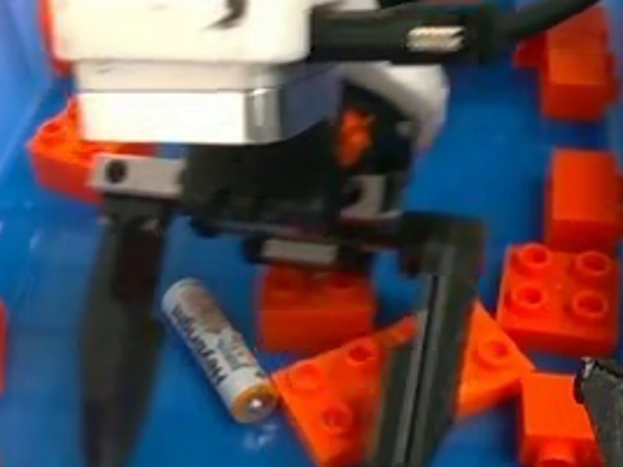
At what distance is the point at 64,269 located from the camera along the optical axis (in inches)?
10.84

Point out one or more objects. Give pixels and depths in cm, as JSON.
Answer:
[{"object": "orange brick", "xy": [332, 409], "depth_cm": 22.2}]

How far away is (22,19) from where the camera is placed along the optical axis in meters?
0.334

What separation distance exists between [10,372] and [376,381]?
10.1 cm

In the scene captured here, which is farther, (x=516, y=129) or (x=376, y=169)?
(x=516, y=129)

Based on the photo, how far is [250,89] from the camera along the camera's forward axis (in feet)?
0.509

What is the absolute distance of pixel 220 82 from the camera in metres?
0.156

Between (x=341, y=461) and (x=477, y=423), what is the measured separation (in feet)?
0.117

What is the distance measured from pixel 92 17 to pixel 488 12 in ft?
0.212

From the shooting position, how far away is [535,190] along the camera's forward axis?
0.291 metres

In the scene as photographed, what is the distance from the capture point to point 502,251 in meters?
0.273

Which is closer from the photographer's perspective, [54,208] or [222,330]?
[222,330]

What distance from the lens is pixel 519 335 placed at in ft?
0.800

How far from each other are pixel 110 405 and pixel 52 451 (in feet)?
0.080

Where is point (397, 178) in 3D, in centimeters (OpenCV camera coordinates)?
(1.8, -1.2, 21.1)

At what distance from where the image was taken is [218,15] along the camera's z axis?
5.86 inches

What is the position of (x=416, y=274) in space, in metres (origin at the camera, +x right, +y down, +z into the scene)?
(0.023, 0.010, 0.216)
